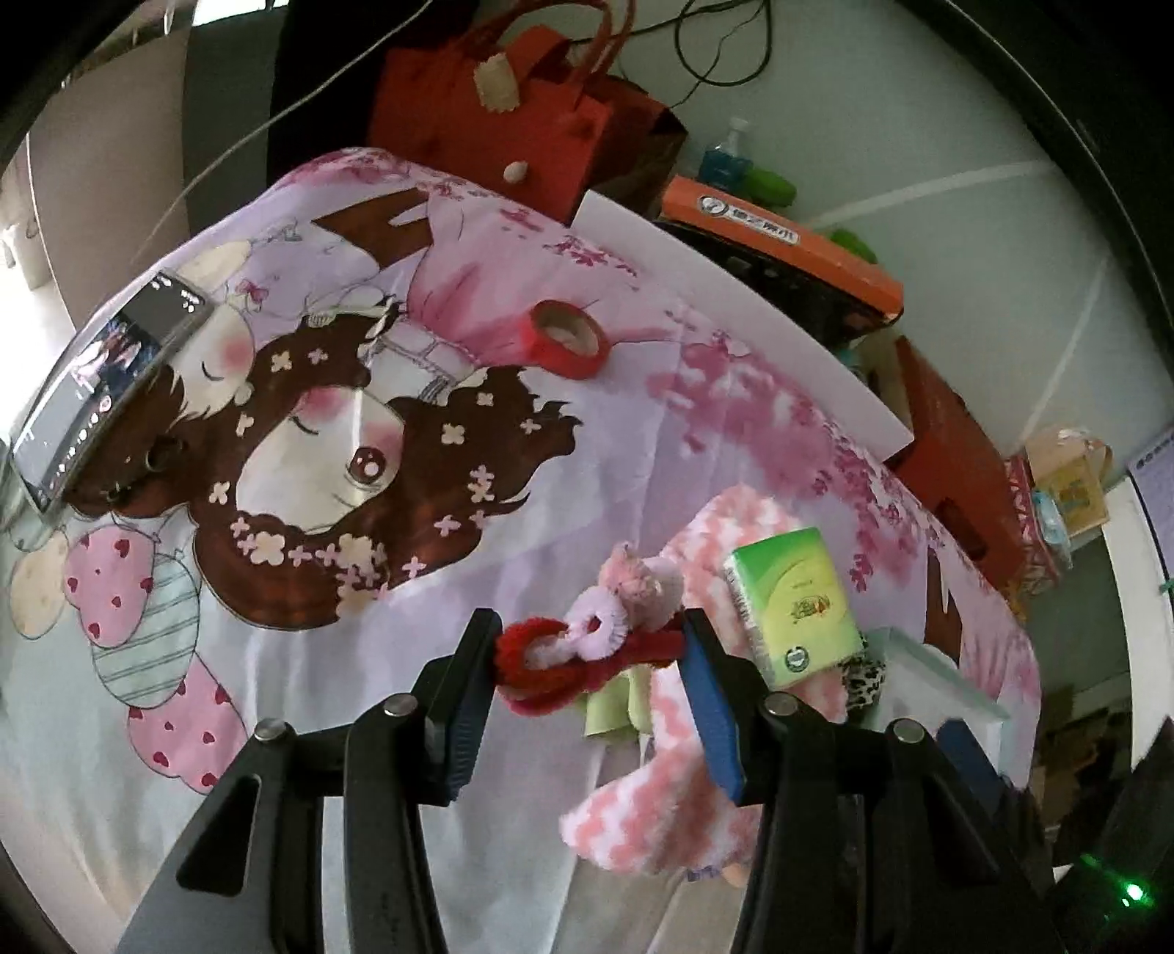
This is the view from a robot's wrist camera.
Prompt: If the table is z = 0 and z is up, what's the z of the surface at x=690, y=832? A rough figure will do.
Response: about 4 centimetres

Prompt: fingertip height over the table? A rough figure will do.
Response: about 6 centimetres

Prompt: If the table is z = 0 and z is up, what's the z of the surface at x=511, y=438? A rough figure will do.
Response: about 0 centimetres

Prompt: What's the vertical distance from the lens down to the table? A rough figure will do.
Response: about 19 centimetres

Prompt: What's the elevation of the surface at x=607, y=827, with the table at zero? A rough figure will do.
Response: about 3 centimetres

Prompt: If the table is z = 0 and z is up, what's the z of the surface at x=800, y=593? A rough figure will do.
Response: about 6 centimetres

